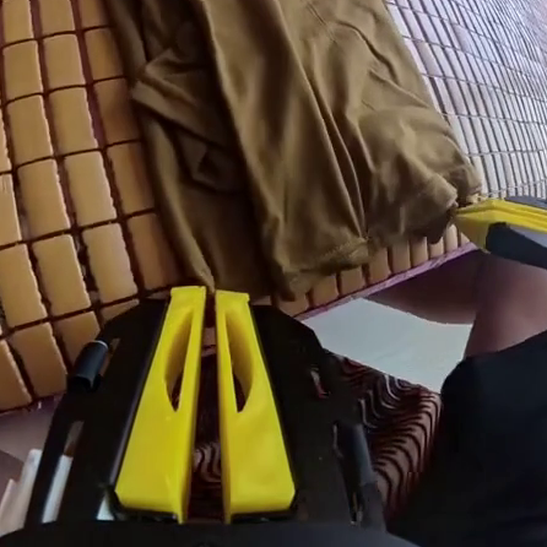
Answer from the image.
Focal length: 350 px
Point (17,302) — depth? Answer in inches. 4.1
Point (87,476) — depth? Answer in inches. 2.2
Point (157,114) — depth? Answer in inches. 4.9
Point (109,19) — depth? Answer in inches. 4.6
